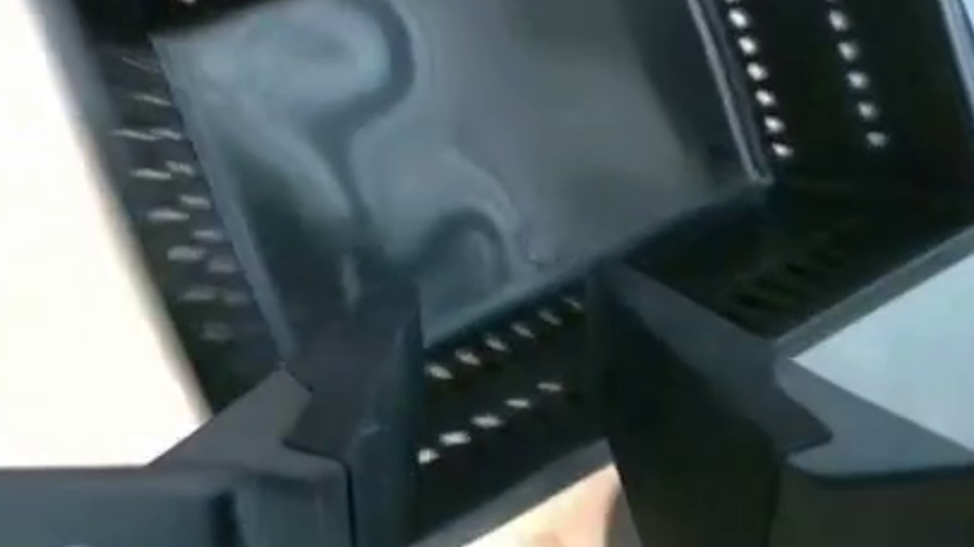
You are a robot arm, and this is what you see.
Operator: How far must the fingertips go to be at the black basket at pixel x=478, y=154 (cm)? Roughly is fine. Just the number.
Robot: 21
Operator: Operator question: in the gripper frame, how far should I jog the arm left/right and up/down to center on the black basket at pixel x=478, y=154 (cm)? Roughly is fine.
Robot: 1 to the right, 5 down
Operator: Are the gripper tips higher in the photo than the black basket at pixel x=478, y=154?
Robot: no
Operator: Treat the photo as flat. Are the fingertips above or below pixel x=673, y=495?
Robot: above
